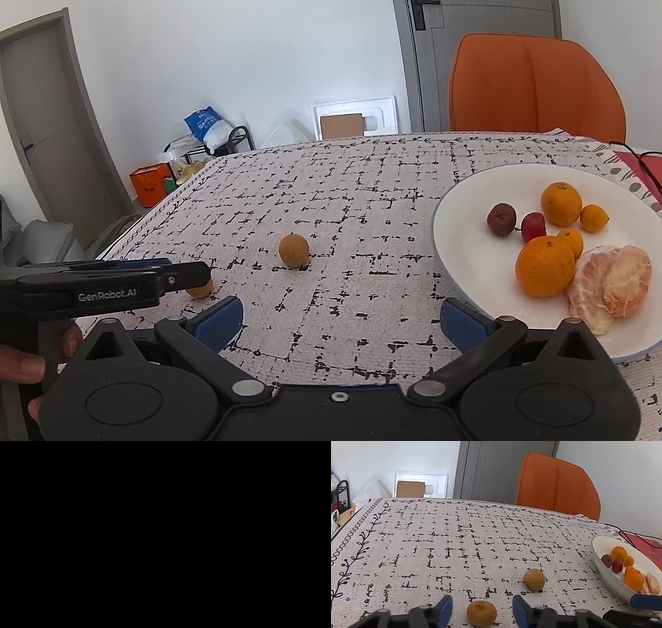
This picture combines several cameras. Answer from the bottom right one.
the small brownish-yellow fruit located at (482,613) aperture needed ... 3cm
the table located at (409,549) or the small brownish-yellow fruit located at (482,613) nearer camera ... the small brownish-yellow fruit
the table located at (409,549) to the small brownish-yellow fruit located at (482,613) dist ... 14cm
